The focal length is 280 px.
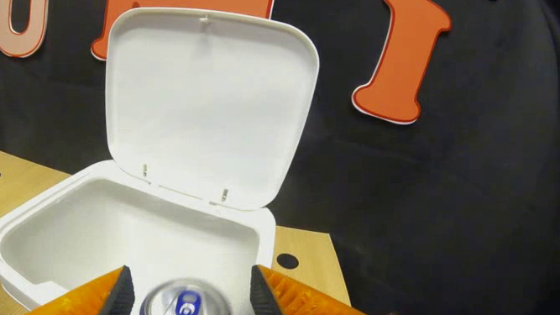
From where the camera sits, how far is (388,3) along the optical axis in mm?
360

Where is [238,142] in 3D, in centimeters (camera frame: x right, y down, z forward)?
(-3.4, -1.4, 22.3)

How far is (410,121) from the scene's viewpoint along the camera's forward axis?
0.476 meters

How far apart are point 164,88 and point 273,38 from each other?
10.4cm

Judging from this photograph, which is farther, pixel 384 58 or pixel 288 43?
pixel 384 58

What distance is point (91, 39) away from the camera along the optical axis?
1.169 ft

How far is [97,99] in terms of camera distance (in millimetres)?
425

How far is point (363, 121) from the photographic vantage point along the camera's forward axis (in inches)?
18.86

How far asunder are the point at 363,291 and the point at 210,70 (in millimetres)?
766

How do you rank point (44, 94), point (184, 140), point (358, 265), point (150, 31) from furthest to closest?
point (358, 265), point (44, 94), point (184, 140), point (150, 31)

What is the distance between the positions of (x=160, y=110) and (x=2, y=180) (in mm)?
636

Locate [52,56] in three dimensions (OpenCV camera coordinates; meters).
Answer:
(-0.440, -0.246, 0.363)

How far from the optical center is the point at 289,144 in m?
0.219

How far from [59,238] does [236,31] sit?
259mm

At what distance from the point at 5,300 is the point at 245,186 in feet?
1.437

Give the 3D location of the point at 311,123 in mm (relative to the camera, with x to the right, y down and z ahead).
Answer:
(58, -67, 481)

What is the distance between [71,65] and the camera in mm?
379

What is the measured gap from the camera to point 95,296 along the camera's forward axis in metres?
0.086

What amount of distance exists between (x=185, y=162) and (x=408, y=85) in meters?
0.417

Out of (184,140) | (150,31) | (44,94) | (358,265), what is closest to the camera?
(150,31)

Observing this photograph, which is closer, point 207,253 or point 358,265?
point 207,253

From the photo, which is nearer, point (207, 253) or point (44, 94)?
point (207, 253)

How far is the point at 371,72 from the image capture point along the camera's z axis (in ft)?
1.406
